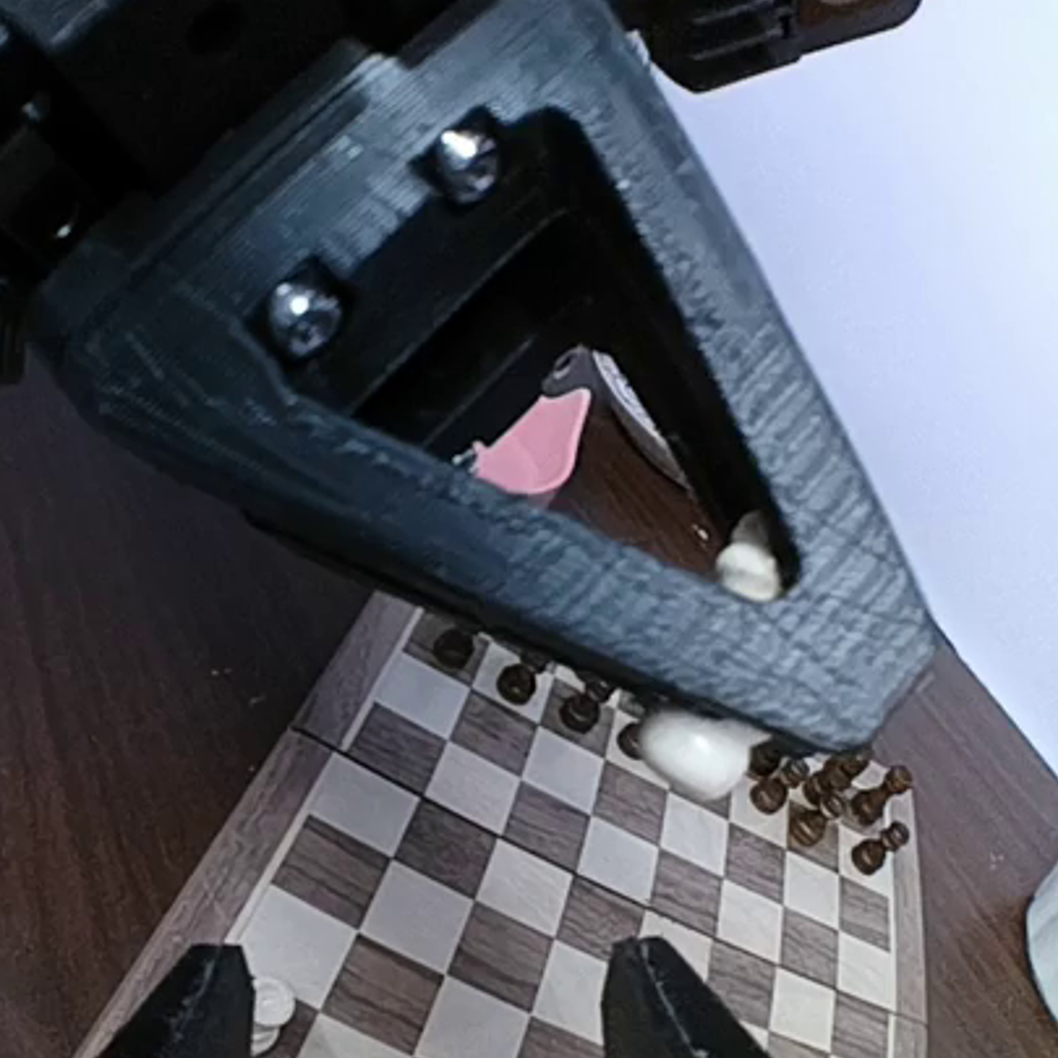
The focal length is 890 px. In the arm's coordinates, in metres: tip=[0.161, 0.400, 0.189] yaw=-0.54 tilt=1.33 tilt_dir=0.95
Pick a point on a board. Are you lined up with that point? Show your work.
Board: pixel (429, 899)
Spot straight below the gripper: below the picture
Gap right in the picture ≈ 0.053 m
Gap up in the picture ≈ 0.095 m
Picture right, in the arm's axes = (cos(yaw), sin(yaw)) = (cos(-0.54), sin(-0.54)) = (0.858, -0.514)
Picture up, in the arm's axes = (-sin(yaw), cos(yaw)) = (0.514, 0.858)
Move = gap right × picture right + gap up × picture up = 0.053 × (0.858, -0.514) + 0.095 × (0.514, 0.858) = (0.094, 0.054) m
Goal = tip + move = (0.161, 0.400) + (0.094, 0.054) = (0.255, 0.454) m
Distance to move = √(0.094² + 0.054²) = 0.108 m
Lined up (within 0.02 m)? 0.108 ≥ 0.02, so no
